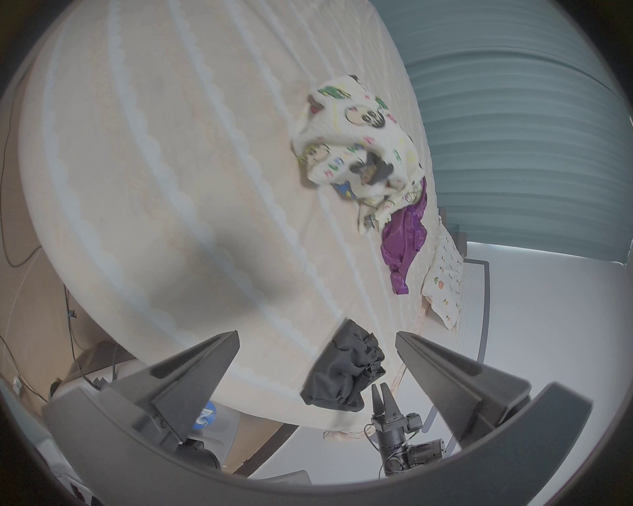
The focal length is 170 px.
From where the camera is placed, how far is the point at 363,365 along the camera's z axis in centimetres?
31.9

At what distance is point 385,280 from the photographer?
428mm

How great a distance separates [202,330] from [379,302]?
1.307 ft

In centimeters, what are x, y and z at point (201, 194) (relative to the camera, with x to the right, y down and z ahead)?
(-9.9, -5.0, 12.7)

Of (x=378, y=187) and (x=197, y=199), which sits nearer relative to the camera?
(x=197, y=199)

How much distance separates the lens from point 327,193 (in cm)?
24.1

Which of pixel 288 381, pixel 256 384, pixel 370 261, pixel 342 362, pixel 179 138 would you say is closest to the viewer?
pixel 179 138

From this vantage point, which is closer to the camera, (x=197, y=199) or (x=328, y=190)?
(x=197, y=199)

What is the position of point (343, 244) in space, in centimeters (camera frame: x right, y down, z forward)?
(4.5, -1.5, 27.9)

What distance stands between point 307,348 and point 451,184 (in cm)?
170.3

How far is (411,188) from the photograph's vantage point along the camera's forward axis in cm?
30.6

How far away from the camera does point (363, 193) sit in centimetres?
22.4

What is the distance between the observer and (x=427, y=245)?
82.2 centimetres

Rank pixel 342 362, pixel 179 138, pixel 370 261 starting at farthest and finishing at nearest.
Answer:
pixel 370 261
pixel 342 362
pixel 179 138

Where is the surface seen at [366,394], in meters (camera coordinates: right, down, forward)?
(0.172, 0.485, 0.470)

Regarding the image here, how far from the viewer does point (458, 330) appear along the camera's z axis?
0.822m

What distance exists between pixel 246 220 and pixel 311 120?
0.451 feet

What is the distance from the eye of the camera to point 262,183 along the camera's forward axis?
16.8cm

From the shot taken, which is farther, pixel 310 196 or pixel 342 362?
pixel 342 362

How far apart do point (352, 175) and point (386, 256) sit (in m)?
0.246

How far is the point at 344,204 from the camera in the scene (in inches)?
10.65

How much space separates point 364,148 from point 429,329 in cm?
118.4

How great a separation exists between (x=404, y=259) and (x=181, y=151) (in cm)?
44.4
